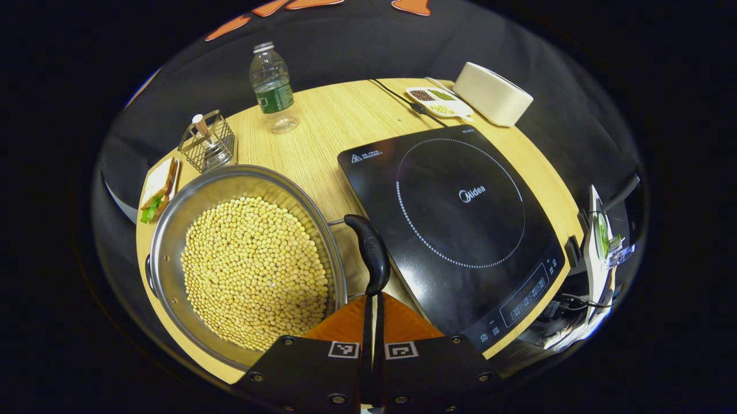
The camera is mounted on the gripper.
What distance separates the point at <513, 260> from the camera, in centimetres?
15.1 centimetres
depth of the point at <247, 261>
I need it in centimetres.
17.7 centimetres
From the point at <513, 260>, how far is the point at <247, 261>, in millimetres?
306 millimetres
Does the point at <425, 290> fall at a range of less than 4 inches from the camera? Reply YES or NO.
NO
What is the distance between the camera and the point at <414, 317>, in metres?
0.094 metres
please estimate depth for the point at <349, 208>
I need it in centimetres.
22.1 centimetres
